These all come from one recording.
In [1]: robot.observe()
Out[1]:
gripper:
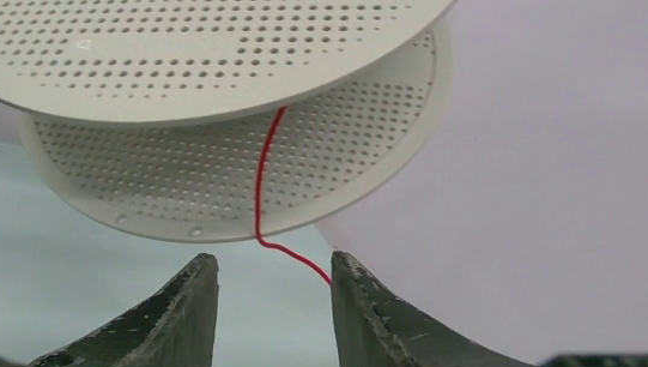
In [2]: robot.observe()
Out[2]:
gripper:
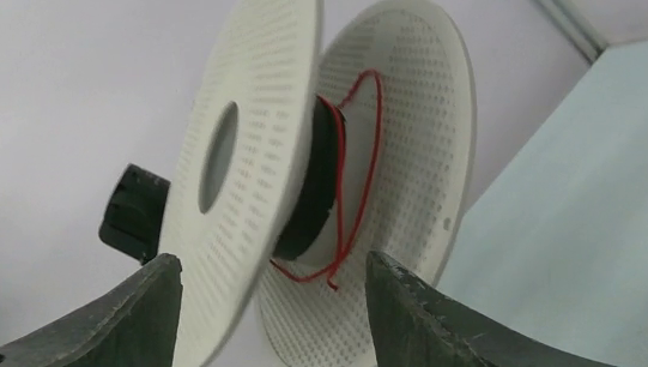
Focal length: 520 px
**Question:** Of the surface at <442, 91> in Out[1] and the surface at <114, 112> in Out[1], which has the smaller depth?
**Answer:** the surface at <114, 112> in Out[1]

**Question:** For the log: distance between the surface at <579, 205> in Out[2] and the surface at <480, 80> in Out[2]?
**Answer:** 0.307 metres

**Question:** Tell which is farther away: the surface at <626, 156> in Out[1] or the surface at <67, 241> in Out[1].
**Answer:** the surface at <626, 156> in Out[1]

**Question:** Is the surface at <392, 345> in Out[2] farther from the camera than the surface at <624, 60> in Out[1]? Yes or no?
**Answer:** no

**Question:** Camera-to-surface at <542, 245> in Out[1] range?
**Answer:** 0.721 metres

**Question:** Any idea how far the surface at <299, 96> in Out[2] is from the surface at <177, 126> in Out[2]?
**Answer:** 0.635 metres

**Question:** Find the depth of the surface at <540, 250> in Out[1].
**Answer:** 0.721 metres

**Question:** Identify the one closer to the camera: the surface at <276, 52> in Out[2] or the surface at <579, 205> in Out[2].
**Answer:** the surface at <276, 52> in Out[2]

